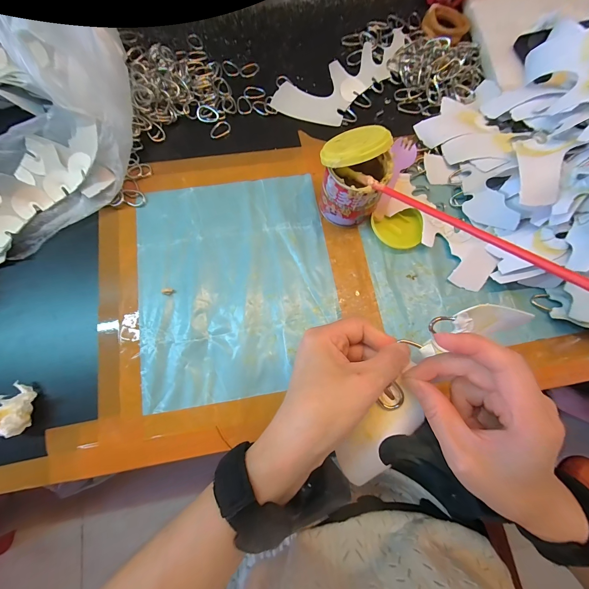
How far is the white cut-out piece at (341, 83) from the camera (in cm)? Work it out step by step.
Edge pixels: (270, 106), (405, 40)
Actual size ≈ 20.2 cm
Apparent size = √((405 − 270)² + (106 − 40)²) = 150 px
Focal length ≈ 280 px
Distance from the camera = focal length × actual size / apparent size = 280 × 20.2 / 150 = 37.7 cm
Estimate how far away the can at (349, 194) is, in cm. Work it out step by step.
Edge pixels: (357, 127), (357, 225)
Actual size ≈ 10.2 cm
Apparent size = 225 − 127 = 98 px
Distance from the camera = focal length × actual size / apparent size = 280 × 10.2 / 98 = 29.1 cm
